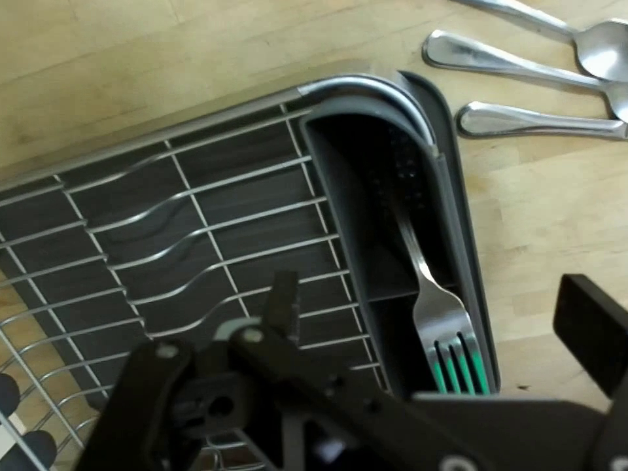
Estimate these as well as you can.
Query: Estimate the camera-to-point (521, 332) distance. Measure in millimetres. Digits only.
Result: 424
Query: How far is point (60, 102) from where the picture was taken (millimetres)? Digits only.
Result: 386
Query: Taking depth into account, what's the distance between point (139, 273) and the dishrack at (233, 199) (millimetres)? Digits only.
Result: 104
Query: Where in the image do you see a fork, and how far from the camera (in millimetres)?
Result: (441, 313), 240mm
